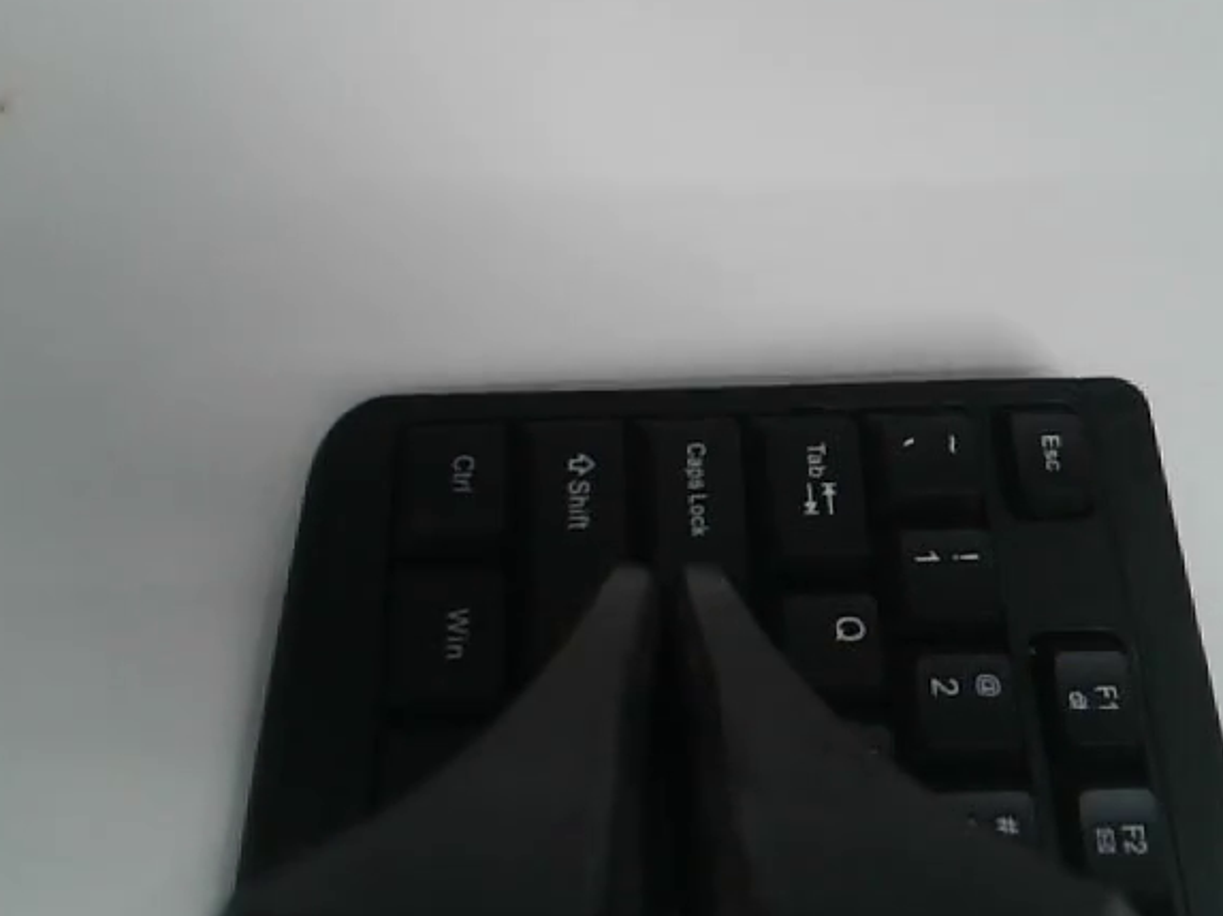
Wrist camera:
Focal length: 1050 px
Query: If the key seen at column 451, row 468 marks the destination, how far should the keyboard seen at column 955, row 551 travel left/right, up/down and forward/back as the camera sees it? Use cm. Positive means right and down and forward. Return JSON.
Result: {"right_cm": -7.9, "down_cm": -1.3, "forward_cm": 0.5}
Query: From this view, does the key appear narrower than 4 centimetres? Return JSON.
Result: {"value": true}
